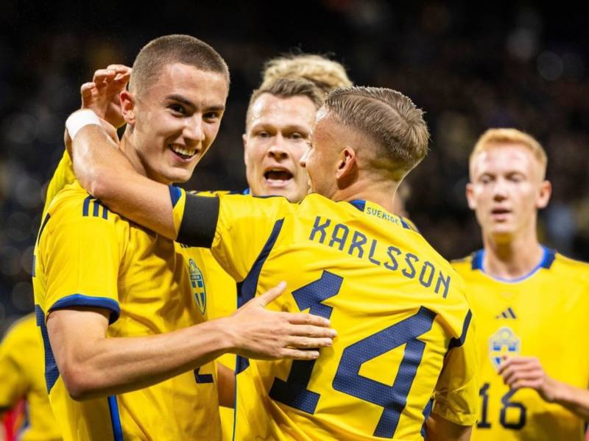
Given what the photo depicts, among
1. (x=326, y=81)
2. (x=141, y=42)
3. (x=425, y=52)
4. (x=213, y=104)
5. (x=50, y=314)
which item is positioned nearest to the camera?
(x=50, y=314)

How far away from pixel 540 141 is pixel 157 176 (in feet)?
70.0

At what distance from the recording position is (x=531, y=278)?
10023 mm

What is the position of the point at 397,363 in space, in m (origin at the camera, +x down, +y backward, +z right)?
(0.48, -5.38, 0.35)

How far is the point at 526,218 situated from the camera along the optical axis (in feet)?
33.3

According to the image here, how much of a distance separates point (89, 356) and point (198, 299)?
1.36m

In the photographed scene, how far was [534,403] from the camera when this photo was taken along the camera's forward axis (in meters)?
9.23

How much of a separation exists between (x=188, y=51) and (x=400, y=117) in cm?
85

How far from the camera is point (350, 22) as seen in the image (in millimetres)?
29766

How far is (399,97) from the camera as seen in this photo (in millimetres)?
6035

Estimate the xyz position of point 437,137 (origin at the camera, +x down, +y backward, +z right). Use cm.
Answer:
(-135, -2572, 231)

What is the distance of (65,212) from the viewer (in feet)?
17.7

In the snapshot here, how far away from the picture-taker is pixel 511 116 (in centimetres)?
2737

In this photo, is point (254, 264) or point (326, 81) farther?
point (326, 81)

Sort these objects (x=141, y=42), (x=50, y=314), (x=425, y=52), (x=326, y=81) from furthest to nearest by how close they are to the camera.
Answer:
(x=425, y=52) → (x=141, y=42) → (x=326, y=81) → (x=50, y=314)

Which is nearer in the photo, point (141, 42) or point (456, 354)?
point (456, 354)

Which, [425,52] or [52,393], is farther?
[425,52]

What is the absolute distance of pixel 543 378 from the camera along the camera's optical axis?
336 inches

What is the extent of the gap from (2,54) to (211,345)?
1746cm

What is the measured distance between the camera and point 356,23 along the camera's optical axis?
29.7 metres

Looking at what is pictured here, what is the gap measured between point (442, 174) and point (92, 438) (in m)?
19.3

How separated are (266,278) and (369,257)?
0.37 metres

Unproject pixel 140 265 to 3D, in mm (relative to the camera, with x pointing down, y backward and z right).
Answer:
(159, -5609, -542)
